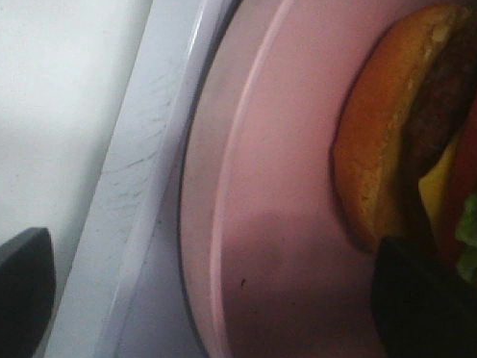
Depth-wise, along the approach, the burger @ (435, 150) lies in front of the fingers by 0.059 m.
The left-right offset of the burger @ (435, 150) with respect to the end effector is 0.079 m right.
